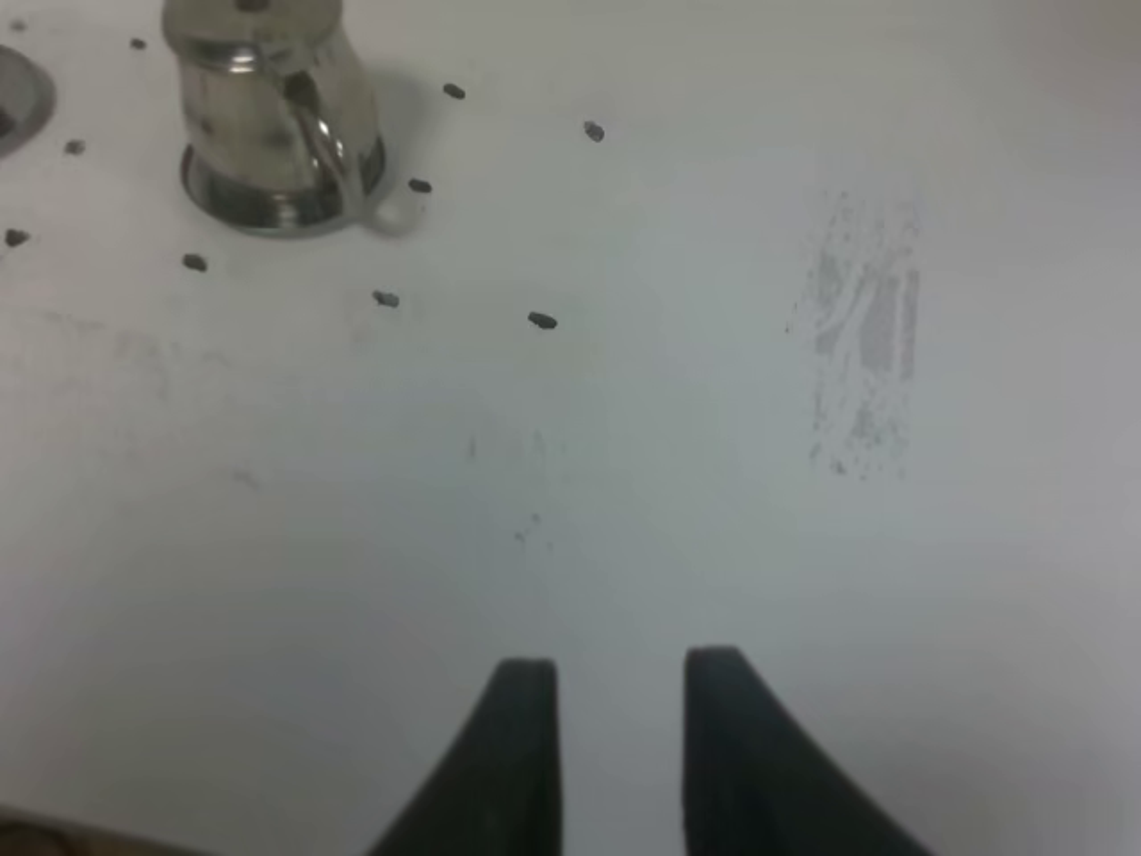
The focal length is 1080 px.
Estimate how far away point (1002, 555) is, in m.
0.421
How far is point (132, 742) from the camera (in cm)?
36.4
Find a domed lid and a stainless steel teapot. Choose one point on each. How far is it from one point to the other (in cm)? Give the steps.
Domed lid: at (220, 34), depth ~ 43.2 cm
Stainless steel teapot: at (282, 156), depth ~ 47.3 cm
Gap across the image ~ 4.0 cm
Depth gap = 47.3 - 43.2 = 4.1 cm
Distance = sqrt(gap across the image**2 + depth gap**2) = sqrt(4.0**2 + 4.1**2) = 5.7 cm
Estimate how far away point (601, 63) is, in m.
0.580
